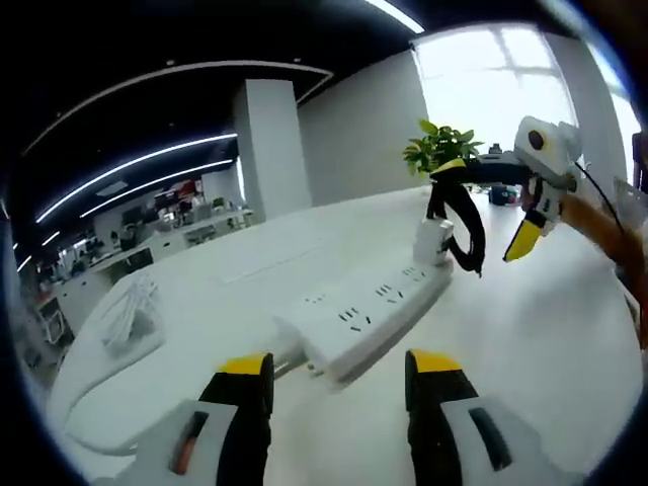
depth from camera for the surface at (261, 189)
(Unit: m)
The z-distance from the camera to the surface at (261, 189) is 2.66 m.

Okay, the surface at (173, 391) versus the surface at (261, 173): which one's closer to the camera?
Between the surface at (173, 391) and the surface at (261, 173), the one closer to the camera is the surface at (173, 391).

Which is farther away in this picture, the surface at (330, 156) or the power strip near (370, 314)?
In this photo, of the surface at (330, 156) and the power strip near (370, 314), the more distant one is the surface at (330, 156).

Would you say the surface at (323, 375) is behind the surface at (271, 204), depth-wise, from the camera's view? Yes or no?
No

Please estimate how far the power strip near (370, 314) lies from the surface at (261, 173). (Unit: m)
The power strip near (370, 314) and the surface at (261, 173) sit about 2.86 m from each other.

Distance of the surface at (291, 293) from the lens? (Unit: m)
Seen from the camera, the surface at (291, 293) lies at a depth of 0.28 m.

